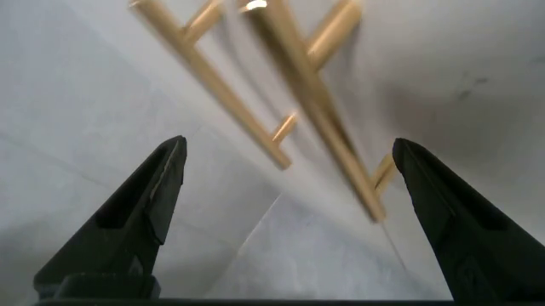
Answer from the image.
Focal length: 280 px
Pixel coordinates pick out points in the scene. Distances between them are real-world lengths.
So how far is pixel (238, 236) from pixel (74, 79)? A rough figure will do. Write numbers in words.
Five hundred fifty-eight millimetres
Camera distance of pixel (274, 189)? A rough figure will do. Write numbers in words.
Eight hundred twelve millimetres
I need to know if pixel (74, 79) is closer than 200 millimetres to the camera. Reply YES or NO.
NO
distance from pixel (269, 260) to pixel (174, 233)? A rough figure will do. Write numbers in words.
Two hundred ninety-two millimetres
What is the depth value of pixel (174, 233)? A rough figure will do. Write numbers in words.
Six hundred sixty-three millimetres
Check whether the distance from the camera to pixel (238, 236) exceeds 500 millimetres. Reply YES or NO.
YES
